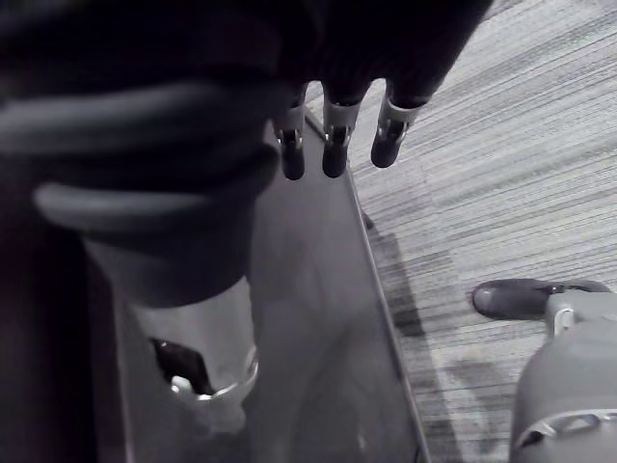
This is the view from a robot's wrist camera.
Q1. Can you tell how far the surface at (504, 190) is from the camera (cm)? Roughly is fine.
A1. 55

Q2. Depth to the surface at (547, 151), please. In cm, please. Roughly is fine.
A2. 53

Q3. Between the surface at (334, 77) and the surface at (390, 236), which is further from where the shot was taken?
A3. surface at (390, 236)

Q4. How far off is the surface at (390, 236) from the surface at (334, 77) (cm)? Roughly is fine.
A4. 60

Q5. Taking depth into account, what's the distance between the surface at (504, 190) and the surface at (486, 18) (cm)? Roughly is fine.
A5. 39

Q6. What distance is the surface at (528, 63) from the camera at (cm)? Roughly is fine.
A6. 56

